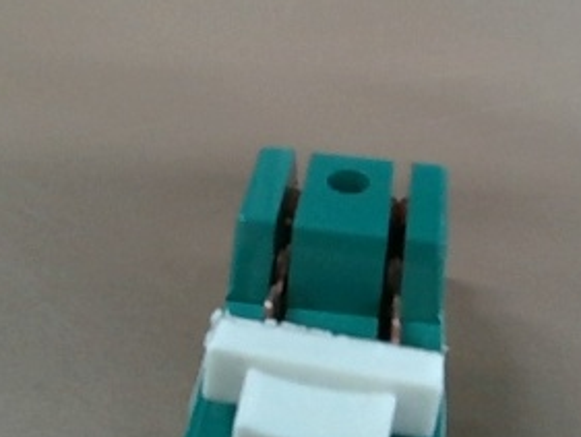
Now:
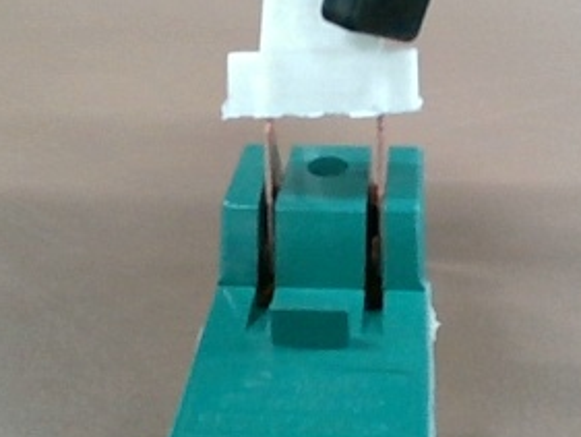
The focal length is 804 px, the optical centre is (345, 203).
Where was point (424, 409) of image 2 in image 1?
out of view
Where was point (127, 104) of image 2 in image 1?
[128, 71]
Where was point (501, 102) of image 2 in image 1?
[515, 90]
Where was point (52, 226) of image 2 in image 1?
[48, 206]
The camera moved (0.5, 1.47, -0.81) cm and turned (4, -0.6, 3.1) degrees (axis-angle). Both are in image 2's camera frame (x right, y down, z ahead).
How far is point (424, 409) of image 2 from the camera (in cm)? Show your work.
Match in image 1: out of view, so can't triangulate
Depth ≈ 13.4 cm
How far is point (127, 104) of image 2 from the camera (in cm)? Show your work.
Match in image 1: (128, 71)
Lens distortion: small
Without the rotation = (128, 71) rotated by (-4, 0.6, -3.1) degrees = (134, 140)
Parallax in y = 140 − 104 = 36 px
Pixels from centre = 140 − 203 = -63 px
Depth = (focal length × move down − pixels from centre × move ahead) ÷ parallax = (804 × 1.47 − (-63) × (-0.81)) ÷ 36 = (1181.88 − 51.03) ÷ 36 = 1130.85 ÷ 36 = 31.4 cm
